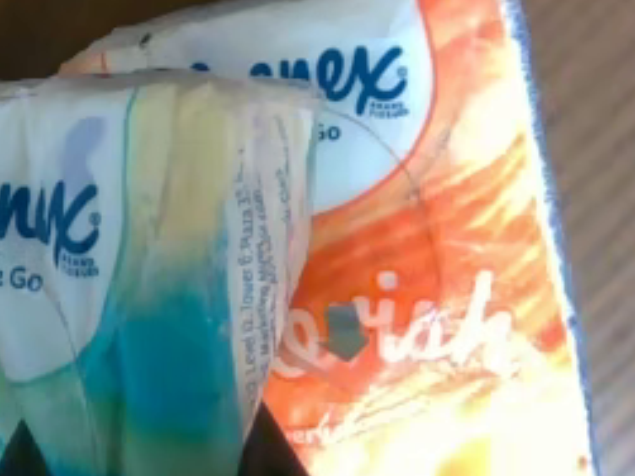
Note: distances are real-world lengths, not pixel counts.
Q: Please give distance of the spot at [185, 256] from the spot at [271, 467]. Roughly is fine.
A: Best guess: 2 cm.
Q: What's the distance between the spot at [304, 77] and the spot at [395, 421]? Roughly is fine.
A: My estimate is 4 cm.
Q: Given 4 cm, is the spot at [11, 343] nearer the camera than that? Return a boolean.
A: False
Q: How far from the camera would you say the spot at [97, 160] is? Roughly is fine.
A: Estimated at 7 cm.
